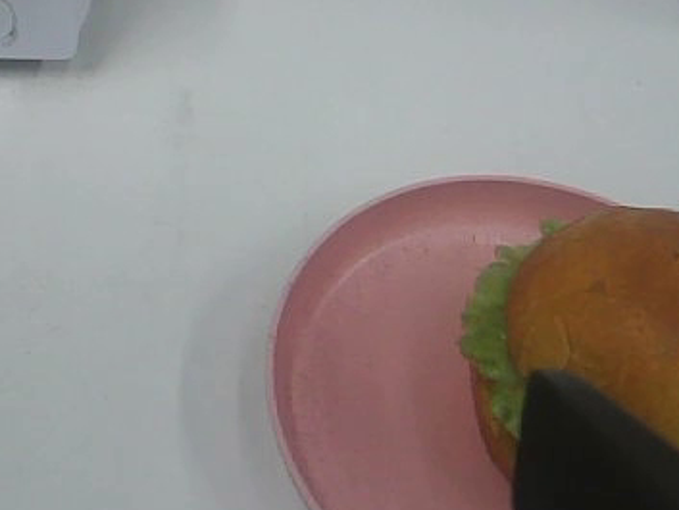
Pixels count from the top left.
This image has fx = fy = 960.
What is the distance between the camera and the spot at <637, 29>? ~56.8 cm
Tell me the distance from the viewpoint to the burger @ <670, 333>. ~31.9 cm
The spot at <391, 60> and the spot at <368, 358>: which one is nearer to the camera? The spot at <368, 358>
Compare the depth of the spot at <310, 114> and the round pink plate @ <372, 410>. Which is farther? The spot at <310, 114>
